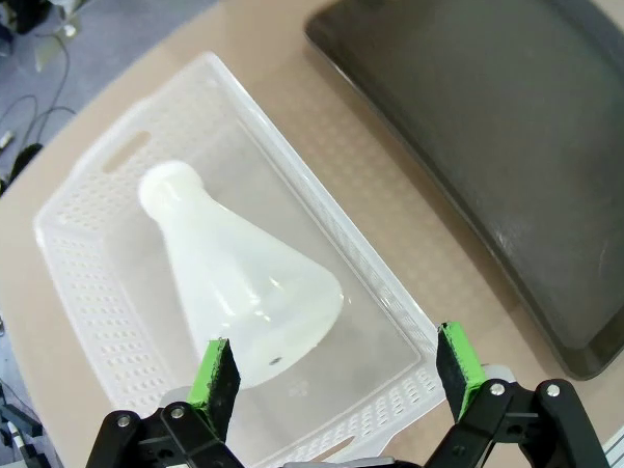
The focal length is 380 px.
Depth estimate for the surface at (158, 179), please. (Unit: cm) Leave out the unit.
26.3
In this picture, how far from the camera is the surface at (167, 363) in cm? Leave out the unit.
29.3
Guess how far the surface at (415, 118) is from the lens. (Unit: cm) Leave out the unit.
29.0
